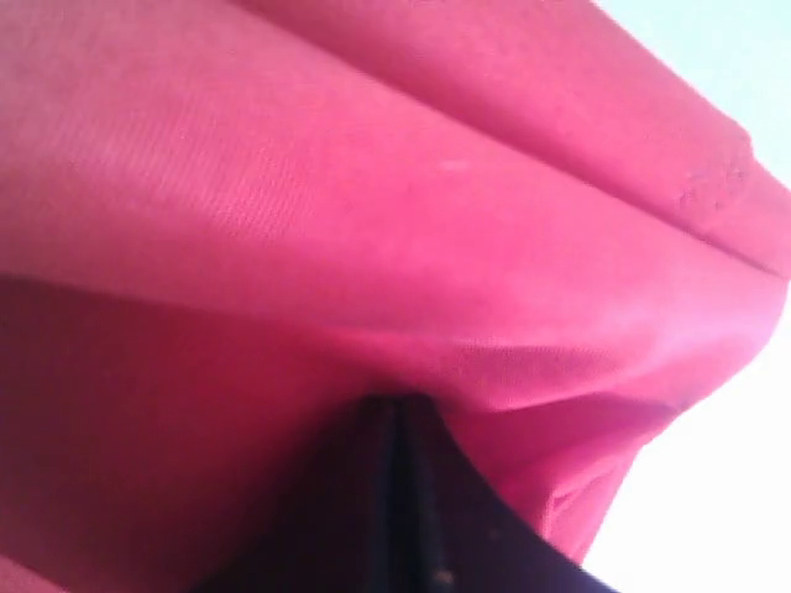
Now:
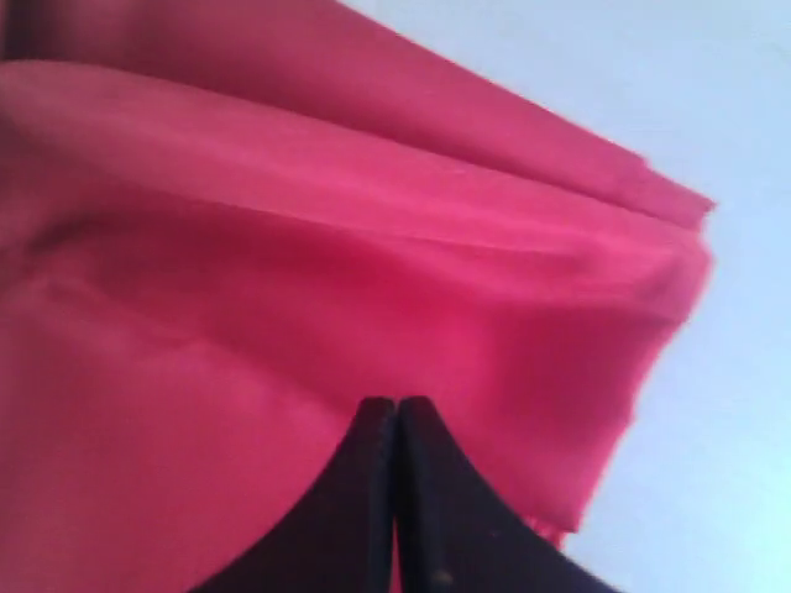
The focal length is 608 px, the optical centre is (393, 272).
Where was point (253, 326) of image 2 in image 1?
out of view
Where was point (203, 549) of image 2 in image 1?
out of view
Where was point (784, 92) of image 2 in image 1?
out of view
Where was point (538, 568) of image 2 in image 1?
on the gripper
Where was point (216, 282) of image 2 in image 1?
out of view
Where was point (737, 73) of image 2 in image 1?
out of view
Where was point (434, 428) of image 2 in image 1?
on the gripper
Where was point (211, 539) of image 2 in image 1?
out of view
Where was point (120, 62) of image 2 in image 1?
out of view
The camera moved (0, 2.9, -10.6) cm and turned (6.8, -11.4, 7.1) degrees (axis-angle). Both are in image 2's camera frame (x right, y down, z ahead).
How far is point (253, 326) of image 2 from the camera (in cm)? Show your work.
In image 1: out of view, so can't triangulate
Estimated depth ≈ 23.1 cm
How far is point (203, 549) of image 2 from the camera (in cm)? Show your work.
In image 1: out of view, so can't triangulate
Estimated depth ≈ 22.4 cm
